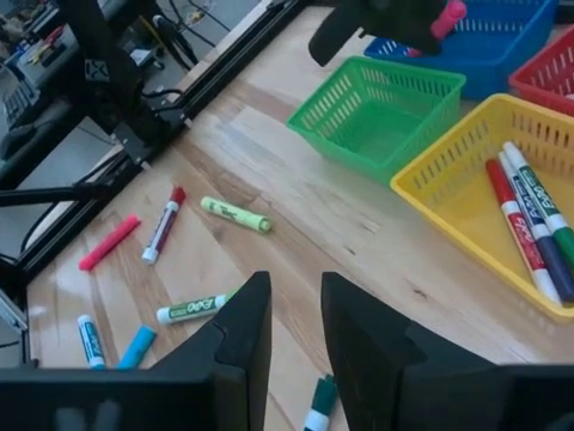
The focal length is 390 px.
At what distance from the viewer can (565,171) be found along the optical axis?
0.303 metres

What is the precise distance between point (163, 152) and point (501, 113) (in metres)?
0.533

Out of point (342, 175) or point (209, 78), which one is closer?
point (342, 175)

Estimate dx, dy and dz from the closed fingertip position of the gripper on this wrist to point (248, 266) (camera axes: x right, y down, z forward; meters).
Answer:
(-0.046, 0.036, 0.314)

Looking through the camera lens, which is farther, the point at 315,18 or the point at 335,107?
the point at 315,18

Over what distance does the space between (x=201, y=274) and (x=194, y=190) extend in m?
0.154

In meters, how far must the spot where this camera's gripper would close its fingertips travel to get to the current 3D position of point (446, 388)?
0.063

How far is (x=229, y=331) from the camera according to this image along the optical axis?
0.229ft

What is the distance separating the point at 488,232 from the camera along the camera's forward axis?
31.5 centimetres

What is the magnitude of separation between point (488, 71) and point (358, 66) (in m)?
0.141

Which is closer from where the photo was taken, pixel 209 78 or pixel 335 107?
pixel 335 107

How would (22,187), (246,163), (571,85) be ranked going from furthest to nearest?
(22,187)
(246,163)
(571,85)

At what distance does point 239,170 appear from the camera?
531 millimetres

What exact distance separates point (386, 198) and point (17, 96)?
4.317 ft

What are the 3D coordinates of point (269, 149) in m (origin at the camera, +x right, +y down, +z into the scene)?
(-0.025, -0.090, 0.525)

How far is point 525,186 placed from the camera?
0.306 m

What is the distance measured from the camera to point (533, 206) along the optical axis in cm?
29.7

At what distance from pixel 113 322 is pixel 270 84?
425 millimetres

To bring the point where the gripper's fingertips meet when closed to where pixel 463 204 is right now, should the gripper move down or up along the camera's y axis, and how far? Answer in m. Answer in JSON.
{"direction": "up", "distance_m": 0.029}

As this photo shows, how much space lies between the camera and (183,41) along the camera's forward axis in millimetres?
1502

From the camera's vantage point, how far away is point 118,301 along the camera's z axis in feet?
1.650

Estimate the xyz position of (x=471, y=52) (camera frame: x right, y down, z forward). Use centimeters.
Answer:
(20.1, -17.9, 43.9)

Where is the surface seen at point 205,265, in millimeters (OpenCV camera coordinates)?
(-99, 59, 458)

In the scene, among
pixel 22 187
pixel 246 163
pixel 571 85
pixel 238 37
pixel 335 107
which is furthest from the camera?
pixel 22 187

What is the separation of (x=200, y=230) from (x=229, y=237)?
5.6 centimetres

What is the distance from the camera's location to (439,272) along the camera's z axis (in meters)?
0.319

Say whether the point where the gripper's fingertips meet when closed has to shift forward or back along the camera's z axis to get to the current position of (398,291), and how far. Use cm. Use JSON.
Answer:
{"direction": "forward", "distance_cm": 21.7}
